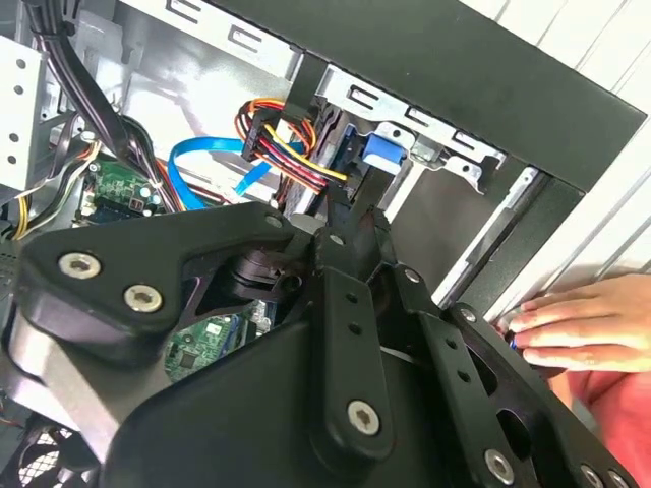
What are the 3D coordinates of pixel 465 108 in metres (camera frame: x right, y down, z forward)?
(0.054, -0.051, 0.152)

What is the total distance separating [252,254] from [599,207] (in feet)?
1.27

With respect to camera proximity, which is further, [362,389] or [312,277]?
[312,277]

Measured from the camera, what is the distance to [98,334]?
0.06 metres

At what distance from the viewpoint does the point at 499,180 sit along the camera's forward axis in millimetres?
172

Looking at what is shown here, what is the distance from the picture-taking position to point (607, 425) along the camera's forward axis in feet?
1.94

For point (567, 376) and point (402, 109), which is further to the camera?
point (567, 376)

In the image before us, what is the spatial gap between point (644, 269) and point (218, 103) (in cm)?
44.4

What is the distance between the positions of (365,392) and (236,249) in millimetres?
47

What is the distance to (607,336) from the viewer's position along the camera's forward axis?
1.159 feet

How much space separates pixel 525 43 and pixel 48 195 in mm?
363

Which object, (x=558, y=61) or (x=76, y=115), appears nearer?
(x=558, y=61)

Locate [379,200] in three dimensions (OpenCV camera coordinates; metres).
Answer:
(0.027, -0.020, 0.192)

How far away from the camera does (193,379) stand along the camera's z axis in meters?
0.06

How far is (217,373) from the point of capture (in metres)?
0.07

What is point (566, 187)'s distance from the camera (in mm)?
168

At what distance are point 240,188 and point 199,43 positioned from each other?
0.379 feet

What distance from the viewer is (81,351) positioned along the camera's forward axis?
2.58 inches

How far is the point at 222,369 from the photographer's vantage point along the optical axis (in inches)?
2.68

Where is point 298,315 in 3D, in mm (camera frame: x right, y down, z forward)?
(-6, 18, 99)

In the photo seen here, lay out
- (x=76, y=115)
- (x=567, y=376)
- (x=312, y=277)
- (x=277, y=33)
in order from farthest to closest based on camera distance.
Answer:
(x=567, y=376) → (x=76, y=115) → (x=277, y=33) → (x=312, y=277)

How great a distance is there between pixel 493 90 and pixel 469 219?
0.275 ft

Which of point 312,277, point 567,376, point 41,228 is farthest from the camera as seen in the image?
point 567,376
